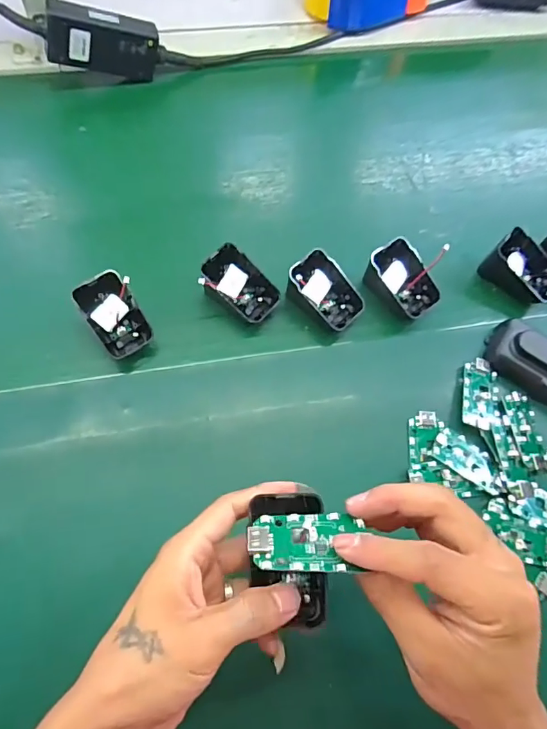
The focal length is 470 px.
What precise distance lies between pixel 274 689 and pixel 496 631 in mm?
170

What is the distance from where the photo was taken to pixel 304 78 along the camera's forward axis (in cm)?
61.9

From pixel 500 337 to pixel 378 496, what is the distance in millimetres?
245

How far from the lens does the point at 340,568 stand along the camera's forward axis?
23.8cm

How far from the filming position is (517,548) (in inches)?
14.47

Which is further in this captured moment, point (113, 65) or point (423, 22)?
point (423, 22)

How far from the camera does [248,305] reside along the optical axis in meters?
0.424

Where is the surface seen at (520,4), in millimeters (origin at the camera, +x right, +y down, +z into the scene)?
(331, -485, 684)

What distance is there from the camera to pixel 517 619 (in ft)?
0.700

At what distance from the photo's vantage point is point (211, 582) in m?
0.271

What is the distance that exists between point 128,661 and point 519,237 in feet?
1.520

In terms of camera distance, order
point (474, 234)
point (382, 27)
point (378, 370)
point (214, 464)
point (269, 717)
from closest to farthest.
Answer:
point (269, 717) < point (214, 464) < point (378, 370) < point (474, 234) < point (382, 27)

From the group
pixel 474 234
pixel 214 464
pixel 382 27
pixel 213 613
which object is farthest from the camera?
pixel 382 27

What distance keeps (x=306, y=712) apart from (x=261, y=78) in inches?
26.01

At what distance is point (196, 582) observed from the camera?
0.799ft

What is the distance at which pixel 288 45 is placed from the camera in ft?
2.014

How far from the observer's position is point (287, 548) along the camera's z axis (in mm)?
244

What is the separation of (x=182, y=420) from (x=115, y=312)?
0.111m

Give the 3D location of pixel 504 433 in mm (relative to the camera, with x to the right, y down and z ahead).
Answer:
(187, 58, 399)

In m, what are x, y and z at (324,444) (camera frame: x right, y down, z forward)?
(0.041, 0.066, 0.389)

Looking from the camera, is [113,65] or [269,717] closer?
[269,717]

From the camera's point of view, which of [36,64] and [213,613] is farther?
[36,64]

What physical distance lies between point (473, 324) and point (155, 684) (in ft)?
1.318
